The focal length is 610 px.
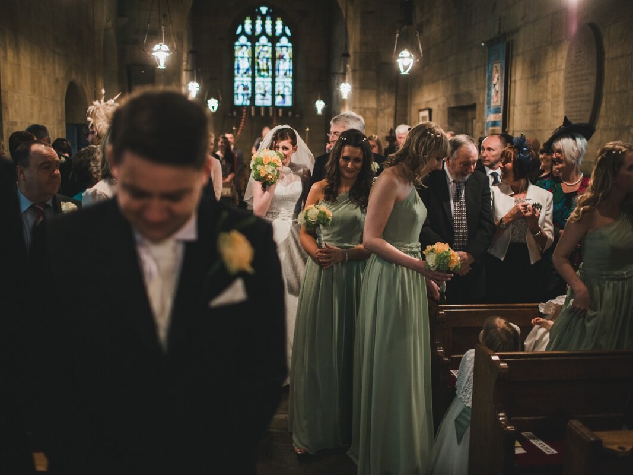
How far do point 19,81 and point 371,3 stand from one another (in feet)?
37.9

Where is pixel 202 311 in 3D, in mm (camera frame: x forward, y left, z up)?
(1278, 237, -154)

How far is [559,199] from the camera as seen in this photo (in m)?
4.77

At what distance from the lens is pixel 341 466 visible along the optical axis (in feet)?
11.5

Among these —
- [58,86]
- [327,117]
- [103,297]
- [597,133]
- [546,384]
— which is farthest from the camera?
[327,117]

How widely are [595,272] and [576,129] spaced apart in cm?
194

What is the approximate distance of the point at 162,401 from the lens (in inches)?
49.8

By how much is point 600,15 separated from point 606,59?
59 cm

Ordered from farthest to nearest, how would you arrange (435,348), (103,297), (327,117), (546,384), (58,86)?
(327,117) > (58,86) > (435,348) > (546,384) > (103,297)

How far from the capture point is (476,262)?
3850 millimetres

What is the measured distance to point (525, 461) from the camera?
2804 mm

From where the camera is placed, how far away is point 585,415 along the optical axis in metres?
2.88

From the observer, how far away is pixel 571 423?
211 centimetres

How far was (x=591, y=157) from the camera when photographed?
303 inches

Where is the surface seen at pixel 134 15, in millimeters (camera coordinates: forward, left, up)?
(17136, 5080, 6182)

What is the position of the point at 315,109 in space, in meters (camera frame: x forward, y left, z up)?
(24.91, 0.02, 5.20)

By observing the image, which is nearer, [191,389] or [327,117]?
[191,389]

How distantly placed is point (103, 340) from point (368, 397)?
217 centimetres

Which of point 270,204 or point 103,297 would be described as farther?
point 270,204

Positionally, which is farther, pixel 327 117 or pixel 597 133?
pixel 327 117

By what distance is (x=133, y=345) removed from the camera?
1.24 m

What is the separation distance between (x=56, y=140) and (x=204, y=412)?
271 inches

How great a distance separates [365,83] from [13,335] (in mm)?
17824
